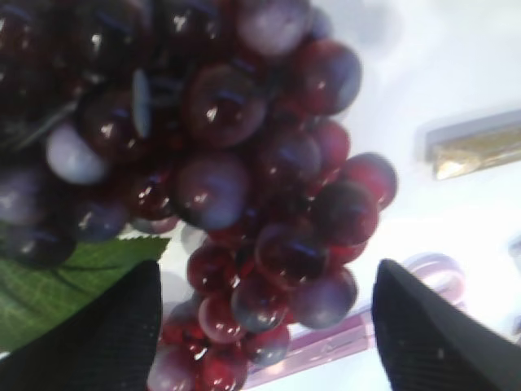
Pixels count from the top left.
Input: If the arm adds an item to the left end of the row formed by the green leaf at x=72, y=276 and the grape at x=243, y=187, which one does it go next to, the grape at x=243, y=187 or the green leaf at x=72, y=276?
(A) the green leaf
(B) the grape
Output: A
Input: In a Cartesian frame with y pointing up over the image, would subtracting the y of the grape at x=243, y=187 from the y of the green leaf at x=72, y=276 give a negative or positive number?
(A) positive
(B) negative
Output: B
Input: Is the green leaf at x=72, y=276 lost if only the left half of the frame is kept?
(A) no
(B) yes
Output: A
Input: Leaving out the nearer of the grape at x=243, y=187 and the green leaf at x=72, y=276 to the camera, is the grape at x=243, y=187 the one left?
(A) no
(B) yes
Output: A
Input: If a depth map placed the grape at x=243, y=187 at the distance where the green leaf at x=72, y=276 really is, would the mapped distance for the grape at x=243, y=187 be too high or too low?
(A) too low
(B) too high
Output: B
Input: Treating the picture as a map oriented with south at the top, which is further south: the green leaf at x=72, y=276 or the grape at x=243, y=187?
(A) the grape
(B) the green leaf
Output: A
